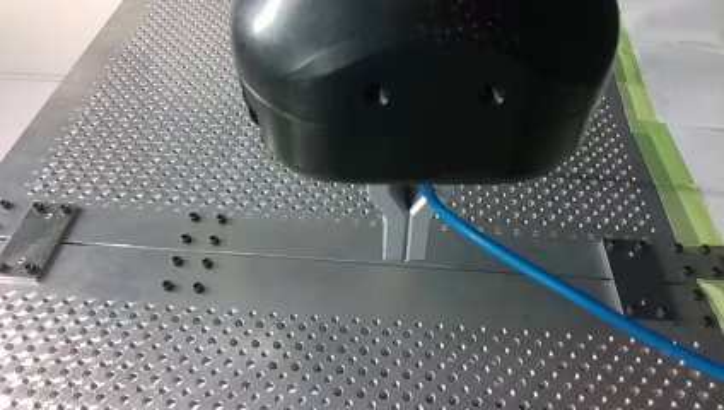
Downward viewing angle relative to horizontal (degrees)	47
